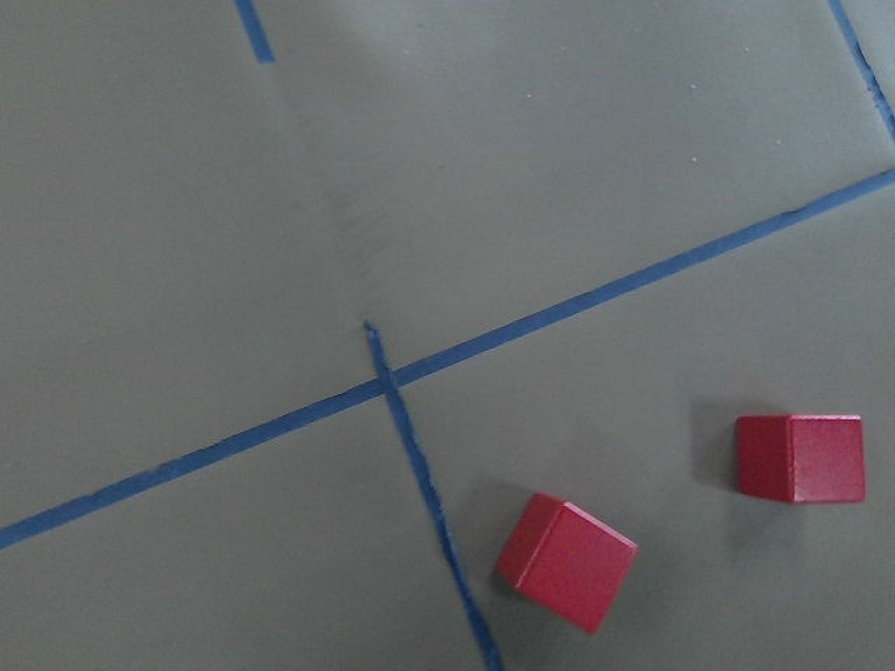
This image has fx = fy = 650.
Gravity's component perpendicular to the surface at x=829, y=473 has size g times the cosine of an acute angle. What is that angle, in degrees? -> 5
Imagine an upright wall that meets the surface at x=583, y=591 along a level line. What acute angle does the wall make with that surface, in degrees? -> 87
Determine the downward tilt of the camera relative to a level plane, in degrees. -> 78
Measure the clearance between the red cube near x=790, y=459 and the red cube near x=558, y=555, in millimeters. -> 94
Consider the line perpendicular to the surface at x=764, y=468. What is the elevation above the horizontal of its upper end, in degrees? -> 12
